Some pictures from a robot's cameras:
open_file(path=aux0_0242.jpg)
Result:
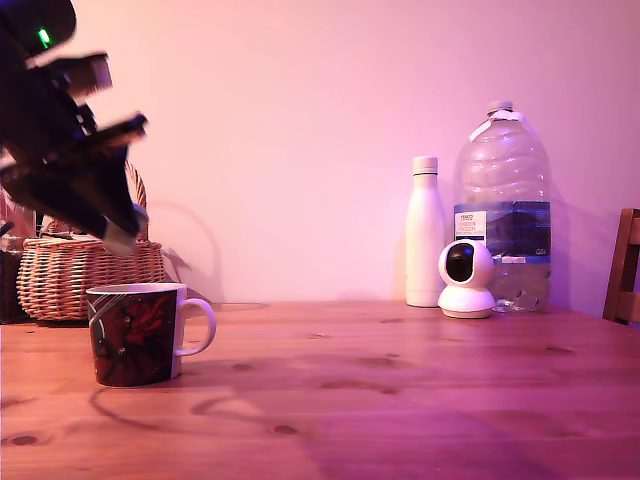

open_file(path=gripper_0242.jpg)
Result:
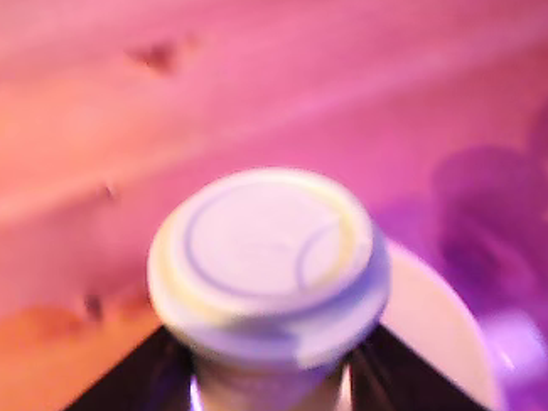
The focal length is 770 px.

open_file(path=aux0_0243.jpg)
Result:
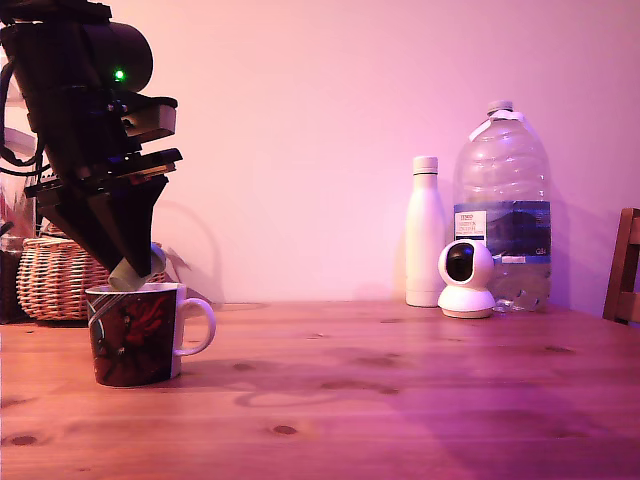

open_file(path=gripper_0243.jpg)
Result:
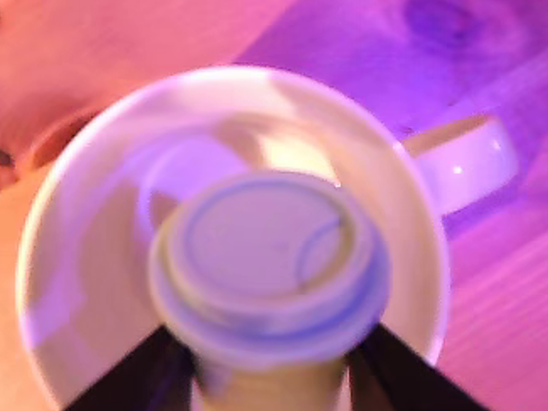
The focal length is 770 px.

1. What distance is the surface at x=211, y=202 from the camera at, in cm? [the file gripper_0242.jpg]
Roughly 11.0 centimetres
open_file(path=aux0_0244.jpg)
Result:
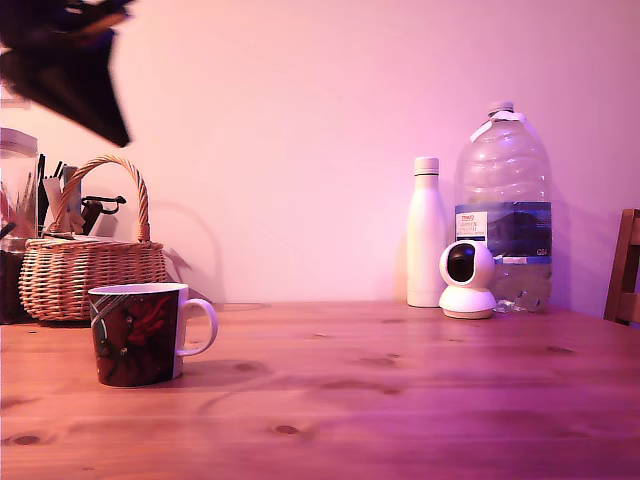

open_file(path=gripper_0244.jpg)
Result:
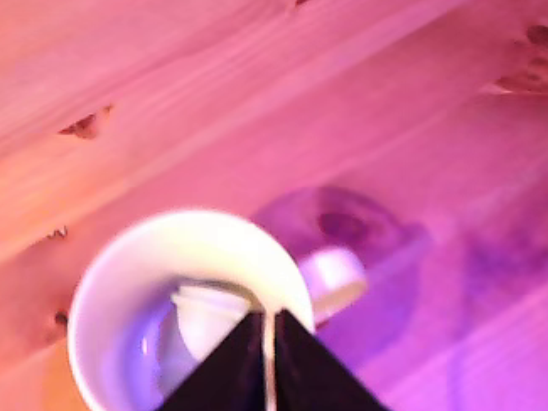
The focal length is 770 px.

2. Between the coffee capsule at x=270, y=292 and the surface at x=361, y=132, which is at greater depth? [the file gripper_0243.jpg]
The surface at x=361, y=132
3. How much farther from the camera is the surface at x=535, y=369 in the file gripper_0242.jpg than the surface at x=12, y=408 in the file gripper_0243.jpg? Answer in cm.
5.4 centimetres
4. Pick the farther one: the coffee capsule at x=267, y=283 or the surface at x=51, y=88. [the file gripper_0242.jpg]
The surface at x=51, y=88
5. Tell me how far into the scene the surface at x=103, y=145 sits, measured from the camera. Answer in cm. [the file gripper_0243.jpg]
Roughly 14.3 centimetres
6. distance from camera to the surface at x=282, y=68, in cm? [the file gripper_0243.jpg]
Roughly 21.8 centimetres
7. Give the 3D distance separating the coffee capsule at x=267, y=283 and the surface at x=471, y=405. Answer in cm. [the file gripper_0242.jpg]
Roughly 2.9 centimetres
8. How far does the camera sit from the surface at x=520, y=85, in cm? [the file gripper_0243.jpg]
Roughly 22.5 centimetres
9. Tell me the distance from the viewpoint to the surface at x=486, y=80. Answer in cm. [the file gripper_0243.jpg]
Roughly 22.4 centimetres
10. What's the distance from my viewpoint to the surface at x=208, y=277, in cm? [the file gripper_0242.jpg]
Roughly 10.0 centimetres
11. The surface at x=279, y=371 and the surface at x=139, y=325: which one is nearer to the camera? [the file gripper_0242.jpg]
The surface at x=279, y=371
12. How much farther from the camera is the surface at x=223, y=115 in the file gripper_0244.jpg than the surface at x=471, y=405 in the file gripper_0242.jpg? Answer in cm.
27.3 centimetres
